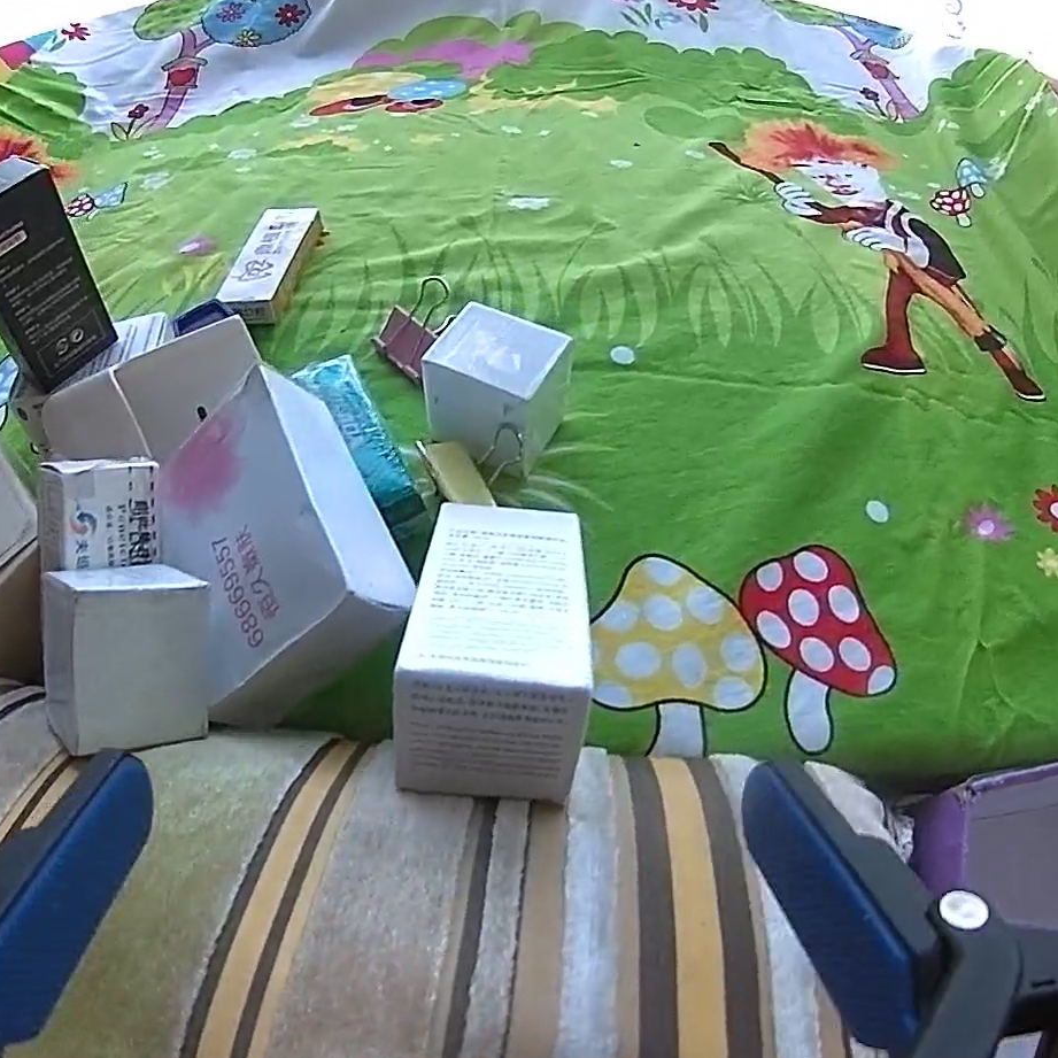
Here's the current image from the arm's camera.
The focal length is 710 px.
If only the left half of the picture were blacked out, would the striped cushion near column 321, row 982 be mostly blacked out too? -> Yes
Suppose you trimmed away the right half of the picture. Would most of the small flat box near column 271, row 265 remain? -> Yes
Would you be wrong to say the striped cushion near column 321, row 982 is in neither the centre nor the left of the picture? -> Yes
